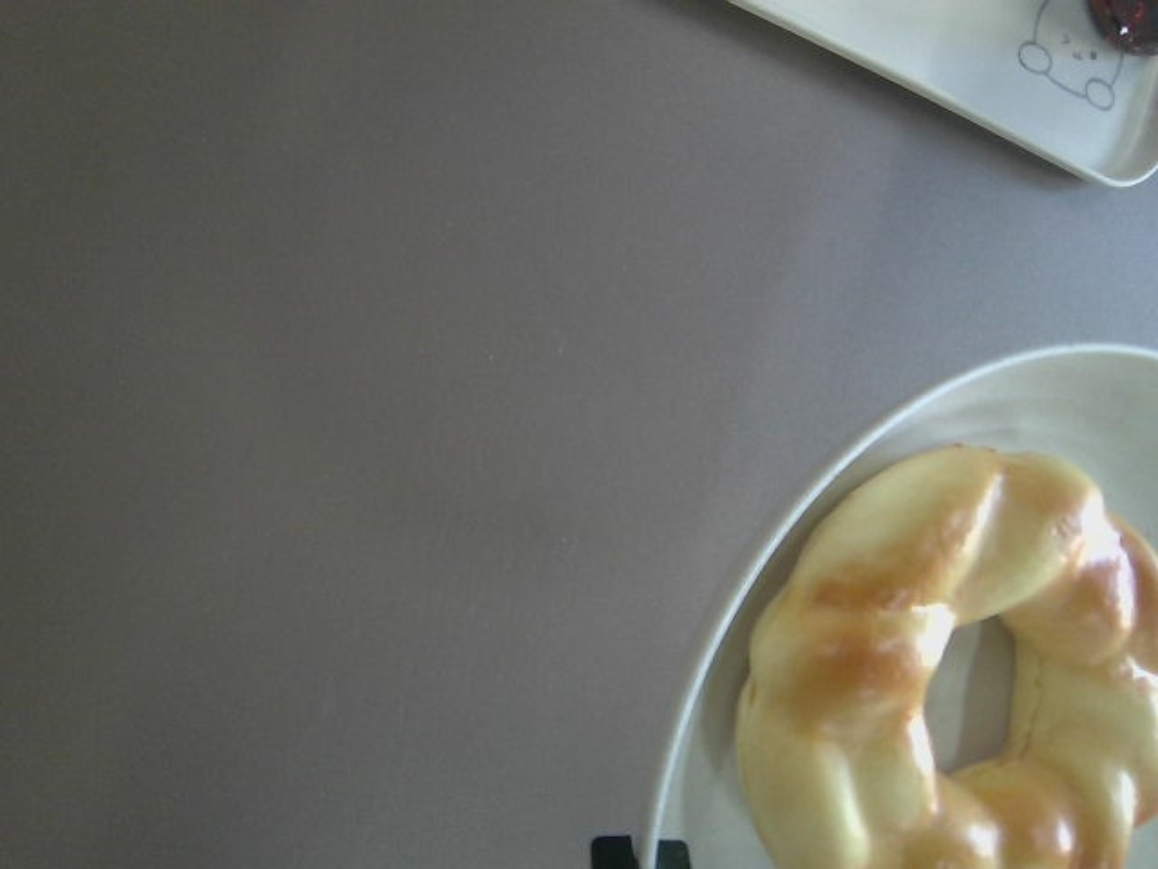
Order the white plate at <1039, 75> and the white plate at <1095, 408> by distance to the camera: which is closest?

white plate at <1095, 408>

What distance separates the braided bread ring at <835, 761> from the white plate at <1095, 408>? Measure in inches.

4.3

